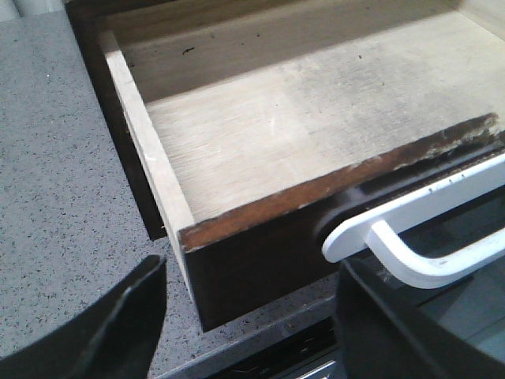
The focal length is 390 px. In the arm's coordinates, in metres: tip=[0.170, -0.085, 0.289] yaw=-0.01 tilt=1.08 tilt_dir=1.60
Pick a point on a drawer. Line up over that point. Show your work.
Drawer: at (263, 108)
Going straight down, the gripper lands at: (256, 364)
Gap right in the image ≈ 0.005 m
Gap up in the image ≈ 0.170 m
Image right, in the arm's axes = (cos(yaw), sin(yaw)) = (cos(-0.01), sin(-0.01)) = (1.000, -0.010)
Image up, in the arm's axes = (-sin(yaw), cos(yaw)) = (0.010, 1.000)
Move = gap right * image right + gap up * image up = 0.005 * (1.000, -0.010) + 0.170 * (0.010, 1.000) = (0.007, 0.170) m
Target = tip + move = (0.170, -0.085) + (0.007, 0.170) = (0.177, 0.085) m
Distance to move = sqrt(0.007^2 + 0.170^2) = 0.170 m
Lined up already (within 0.02 m)? 0.170 >= 0.02, so no
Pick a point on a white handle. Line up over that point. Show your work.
White handle: at (420, 272)
Going straight down, the gripper lands at: (256, 364)
Gap right in the image ≈ 0.062 m
Gap up in the image ≈ 0.018 m
Image right, in the arm's axes = (cos(yaw), sin(yaw)) = (cos(-0.01), sin(-0.01)) = (1.000, -0.010)
Image up, in the arm's axes = (-sin(yaw), cos(yaw)) = (0.010, 1.000)
Move = gap right * image right + gap up * image up = 0.062 * (1.000, -0.010) + 0.018 * (0.010, 1.000) = (0.062, 0.017) m
Target = tip + move = (0.170, -0.085) + (0.062, 0.017) = (0.232, -0.068) m
Distance to move = sqrt(0.062^2 + 0.017^2) = 0.064 m
Lined up already (within 0.02 m)? 0.064 >= 0.02, so no
